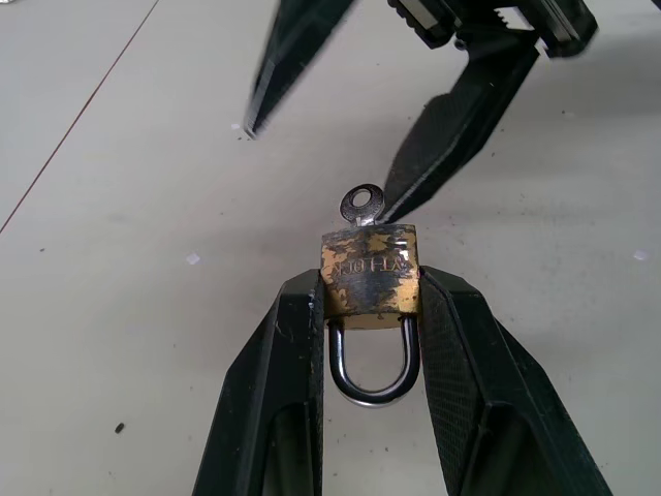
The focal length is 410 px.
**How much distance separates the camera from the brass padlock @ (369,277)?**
Around 94 millimetres.

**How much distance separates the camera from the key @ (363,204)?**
Around 111 millimetres.

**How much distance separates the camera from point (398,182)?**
Around 113 millimetres.

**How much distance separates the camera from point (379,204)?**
Around 106 millimetres.

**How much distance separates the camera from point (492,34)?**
Around 119 millimetres.

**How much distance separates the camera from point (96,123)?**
Around 230 millimetres.

